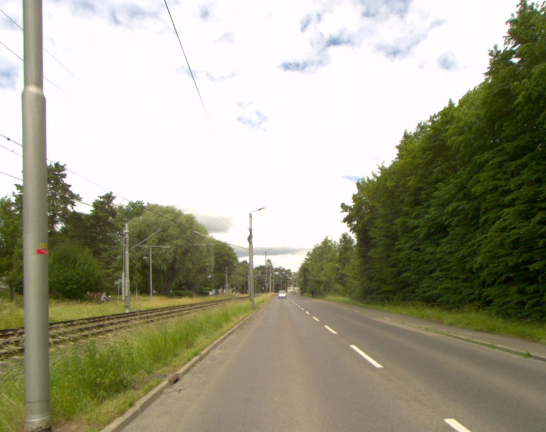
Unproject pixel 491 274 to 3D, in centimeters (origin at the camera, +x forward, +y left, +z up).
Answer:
(1539, -902, -241)

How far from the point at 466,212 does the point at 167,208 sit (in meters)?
57.9

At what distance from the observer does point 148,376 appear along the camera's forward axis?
22.2 ft

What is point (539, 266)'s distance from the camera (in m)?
14.7

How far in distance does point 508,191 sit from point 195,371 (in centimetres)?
1349

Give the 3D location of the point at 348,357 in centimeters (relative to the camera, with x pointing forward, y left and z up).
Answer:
(878, -184, -342)

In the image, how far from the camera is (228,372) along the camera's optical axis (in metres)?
7.53

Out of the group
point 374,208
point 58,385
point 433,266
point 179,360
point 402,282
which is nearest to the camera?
point 58,385

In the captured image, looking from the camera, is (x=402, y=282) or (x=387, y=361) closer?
(x=387, y=361)

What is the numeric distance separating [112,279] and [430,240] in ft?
120

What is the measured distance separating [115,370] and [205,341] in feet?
20.4

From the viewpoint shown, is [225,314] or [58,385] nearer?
[58,385]

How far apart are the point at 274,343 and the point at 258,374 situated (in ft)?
14.9

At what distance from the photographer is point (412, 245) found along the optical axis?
23.9 m

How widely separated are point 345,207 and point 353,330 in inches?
919

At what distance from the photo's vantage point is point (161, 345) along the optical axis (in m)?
8.37

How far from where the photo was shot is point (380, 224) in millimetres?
29831

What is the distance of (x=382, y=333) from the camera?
1409 centimetres

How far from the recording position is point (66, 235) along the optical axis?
4665cm

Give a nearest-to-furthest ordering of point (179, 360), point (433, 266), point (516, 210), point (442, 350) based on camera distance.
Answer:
1. point (179, 360)
2. point (442, 350)
3. point (516, 210)
4. point (433, 266)

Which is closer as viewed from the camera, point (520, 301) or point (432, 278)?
point (520, 301)

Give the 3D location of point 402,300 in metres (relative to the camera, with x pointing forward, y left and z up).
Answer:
(28.18, -9.89, -6.39)

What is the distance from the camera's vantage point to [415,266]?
942 inches
